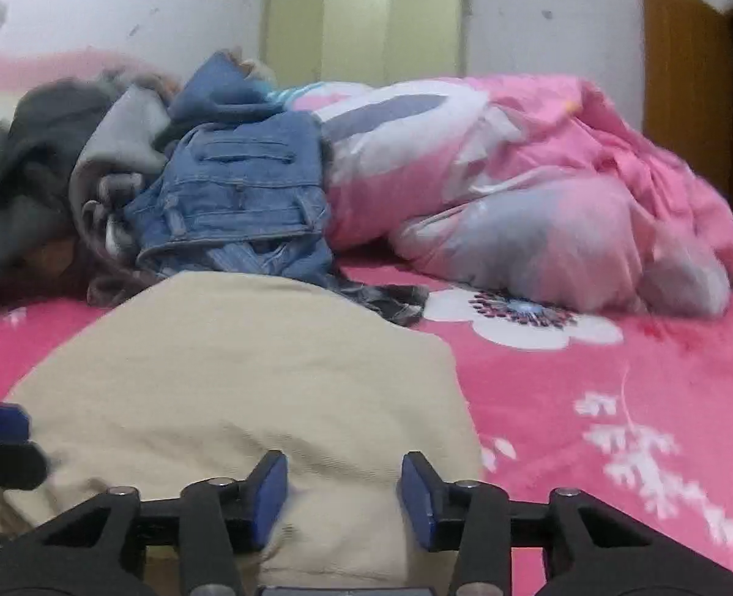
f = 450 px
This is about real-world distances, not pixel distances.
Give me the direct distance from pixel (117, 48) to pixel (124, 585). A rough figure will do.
185 cm
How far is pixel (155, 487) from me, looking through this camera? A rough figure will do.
12 cm
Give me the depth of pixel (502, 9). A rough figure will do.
223 cm
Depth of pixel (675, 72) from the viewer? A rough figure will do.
178 cm
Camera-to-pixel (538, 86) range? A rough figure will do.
79 cm
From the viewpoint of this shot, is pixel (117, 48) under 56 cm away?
No
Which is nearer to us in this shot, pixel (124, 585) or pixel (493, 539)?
Pixel (124, 585)
